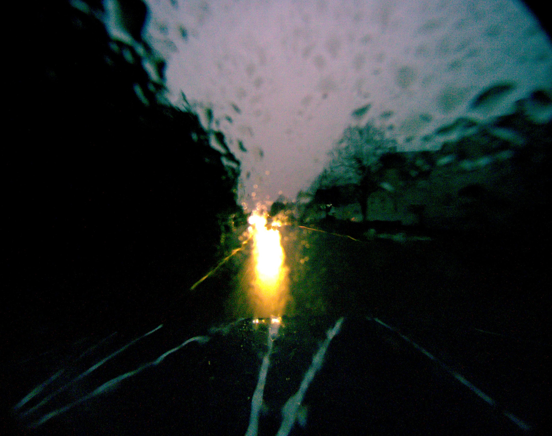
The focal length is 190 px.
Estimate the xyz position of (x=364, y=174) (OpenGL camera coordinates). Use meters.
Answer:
(9.09, 4.75, -20.14)

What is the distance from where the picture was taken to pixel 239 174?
52.6ft

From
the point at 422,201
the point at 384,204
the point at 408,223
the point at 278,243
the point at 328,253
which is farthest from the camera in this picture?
the point at 384,204

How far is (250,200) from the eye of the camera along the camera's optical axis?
135 ft

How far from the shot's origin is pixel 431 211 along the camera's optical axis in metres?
19.2

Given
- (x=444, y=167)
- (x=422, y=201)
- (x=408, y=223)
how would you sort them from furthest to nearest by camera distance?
(x=422, y=201)
(x=408, y=223)
(x=444, y=167)

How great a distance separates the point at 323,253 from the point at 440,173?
1715 centimetres

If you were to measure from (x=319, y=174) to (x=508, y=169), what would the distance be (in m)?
20.3

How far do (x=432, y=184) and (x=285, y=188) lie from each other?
2916 cm

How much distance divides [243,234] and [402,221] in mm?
17737

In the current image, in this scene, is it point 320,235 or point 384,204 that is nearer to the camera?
point 320,235

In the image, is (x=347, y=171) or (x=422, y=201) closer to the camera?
(x=347, y=171)

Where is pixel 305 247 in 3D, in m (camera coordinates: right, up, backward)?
(1.49, -1.48, -10.34)

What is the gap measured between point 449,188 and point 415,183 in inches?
301

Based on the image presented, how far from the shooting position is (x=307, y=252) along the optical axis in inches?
353

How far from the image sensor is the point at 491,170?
45.3 feet

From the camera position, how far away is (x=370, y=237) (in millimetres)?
13139

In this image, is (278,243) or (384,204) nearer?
(278,243)

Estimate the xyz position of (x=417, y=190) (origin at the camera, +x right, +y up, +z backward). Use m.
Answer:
(17.58, 3.70, -24.32)

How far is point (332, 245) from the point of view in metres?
11.0

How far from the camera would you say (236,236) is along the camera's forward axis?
54.3 feet

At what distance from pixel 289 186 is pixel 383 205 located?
2190cm

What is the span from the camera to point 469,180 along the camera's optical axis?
50.5 feet
